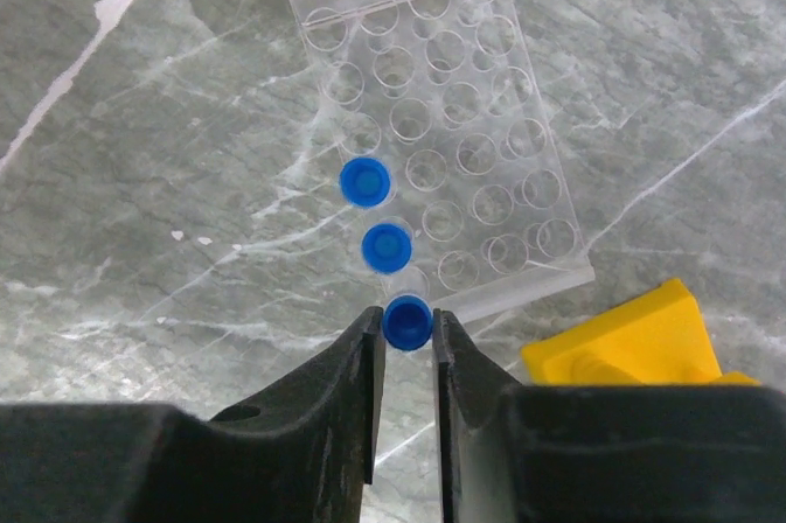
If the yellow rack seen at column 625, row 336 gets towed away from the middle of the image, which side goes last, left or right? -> left
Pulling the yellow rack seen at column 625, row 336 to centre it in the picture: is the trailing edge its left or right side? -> right
